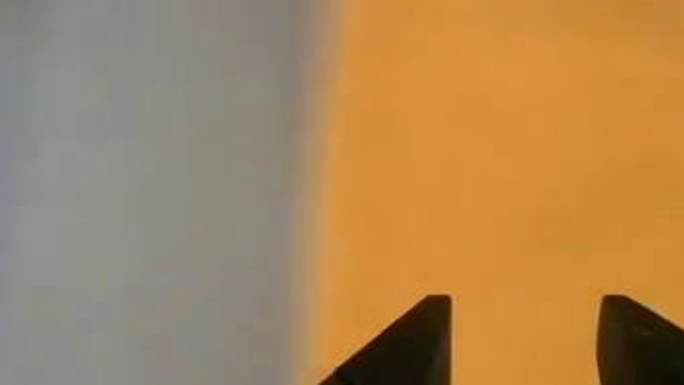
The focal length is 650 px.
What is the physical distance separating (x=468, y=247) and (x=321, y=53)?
0.101m

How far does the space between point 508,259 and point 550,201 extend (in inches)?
0.99

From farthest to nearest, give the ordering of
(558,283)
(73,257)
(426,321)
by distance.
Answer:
1. (73,257)
2. (558,283)
3. (426,321)

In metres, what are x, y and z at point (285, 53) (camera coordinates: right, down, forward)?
(-0.021, -0.056, 0.275)

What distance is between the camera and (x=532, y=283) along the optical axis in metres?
0.213

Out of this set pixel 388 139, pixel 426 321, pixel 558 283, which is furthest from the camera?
pixel 388 139

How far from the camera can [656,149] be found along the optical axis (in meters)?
0.208

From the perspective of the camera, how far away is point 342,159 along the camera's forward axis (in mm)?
251

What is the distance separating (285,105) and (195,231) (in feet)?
0.204

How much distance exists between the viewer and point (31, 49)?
324 millimetres

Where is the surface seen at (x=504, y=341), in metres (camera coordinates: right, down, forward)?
(0.055, 0.051, 0.212)

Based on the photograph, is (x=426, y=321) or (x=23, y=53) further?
(x=23, y=53)

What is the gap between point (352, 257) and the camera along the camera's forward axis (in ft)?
0.789

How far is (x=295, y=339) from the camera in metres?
0.250

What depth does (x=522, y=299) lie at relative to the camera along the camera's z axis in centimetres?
21.3

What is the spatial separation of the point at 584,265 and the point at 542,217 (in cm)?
2.2

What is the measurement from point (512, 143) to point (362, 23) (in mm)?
78

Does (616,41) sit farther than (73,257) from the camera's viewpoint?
No

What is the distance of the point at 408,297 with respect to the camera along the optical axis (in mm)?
228

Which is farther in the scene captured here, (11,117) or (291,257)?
(11,117)

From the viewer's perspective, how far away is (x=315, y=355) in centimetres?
23.8

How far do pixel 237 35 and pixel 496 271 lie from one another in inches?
5.83

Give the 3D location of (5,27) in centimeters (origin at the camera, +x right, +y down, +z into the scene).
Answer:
(-15.0, -7.5, 33.2)
